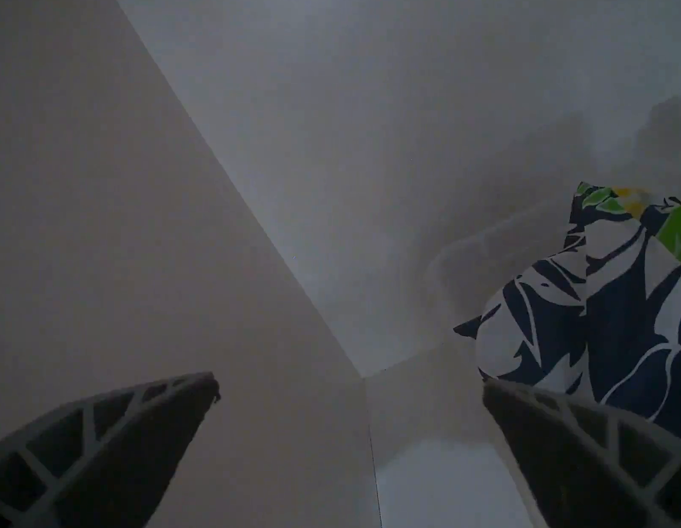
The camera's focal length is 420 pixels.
1. How far back from the lens is point column 121, row 437?
A. 1.6 inches
B. 3.0 inches
C. 5.7 inches
D. 0.8 inches
B.
2. Depth-wise, point column 388, row 10 or point column 522, row 204: which comes first?
A. point column 522, row 204
B. point column 388, row 10
B.
3. hey which is further back, point column 60, row 227 or point column 365, row 131
A. point column 365, row 131
B. point column 60, row 227
A.
4. Of point column 373, row 293 and point column 501, row 111, which sits deeper in the scene?
A. point column 501, row 111
B. point column 373, row 293
B.
5. Based on this photo, what's the distance between point column 60, row 227 and point column 373, row 293?
A. 18.5 inches
B. 35.1 inches
A.
